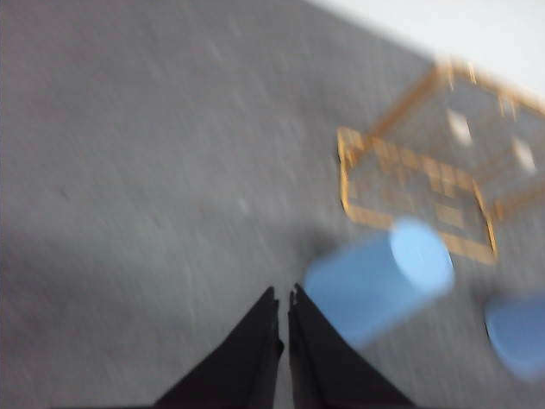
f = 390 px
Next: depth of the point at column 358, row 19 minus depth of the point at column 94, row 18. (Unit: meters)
0.262 meters.
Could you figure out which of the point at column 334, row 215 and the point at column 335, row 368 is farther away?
The point at column 334, row 215.
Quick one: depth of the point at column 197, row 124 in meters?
0.419 meters.
